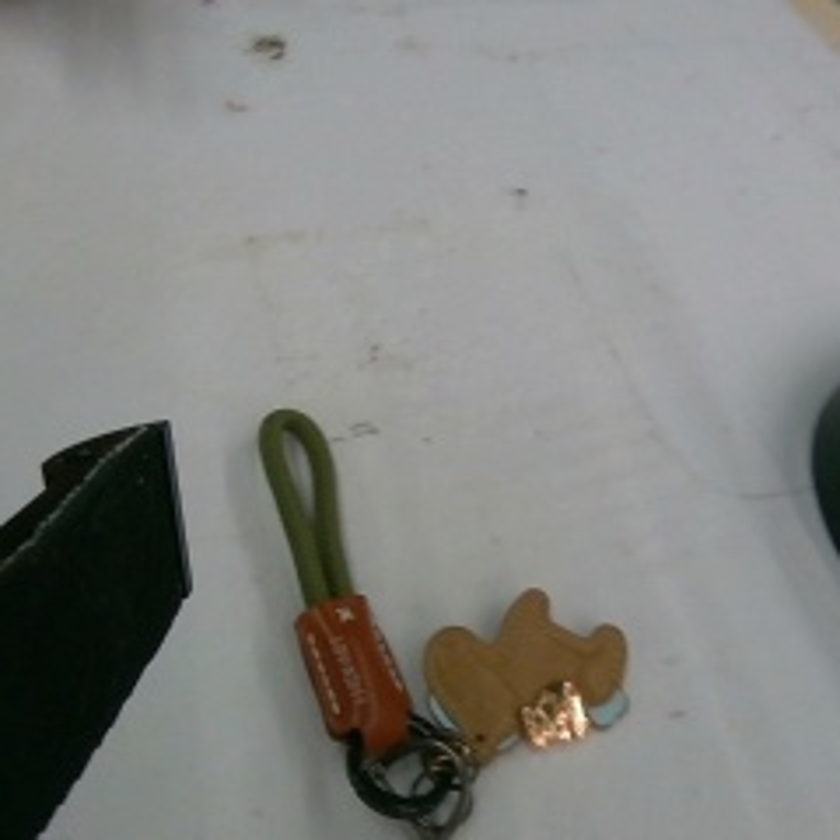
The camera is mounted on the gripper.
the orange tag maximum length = 40 mm
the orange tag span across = 20 mm
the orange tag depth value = 195 mm
